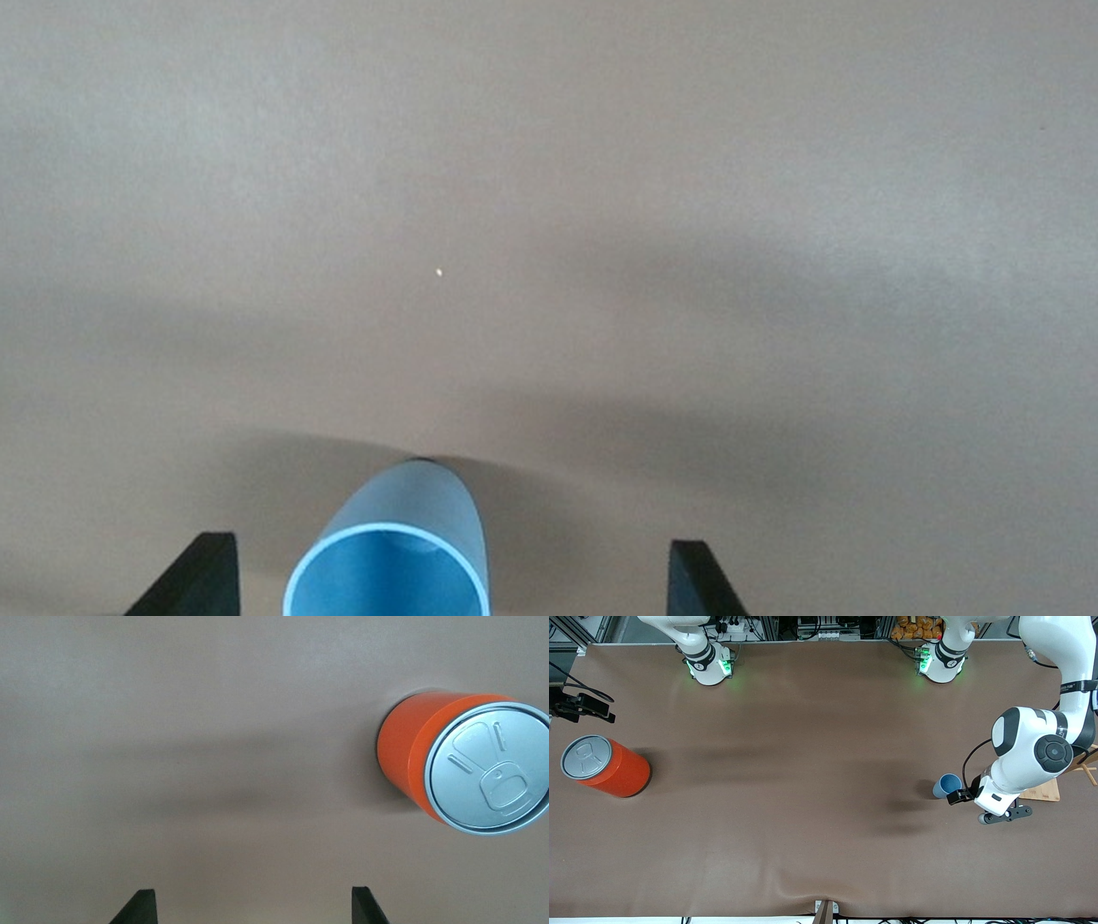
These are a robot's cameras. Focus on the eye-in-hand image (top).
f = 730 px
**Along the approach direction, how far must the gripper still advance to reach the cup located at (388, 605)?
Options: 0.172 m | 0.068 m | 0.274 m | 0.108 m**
0.172 m

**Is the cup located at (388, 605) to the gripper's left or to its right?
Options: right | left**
left

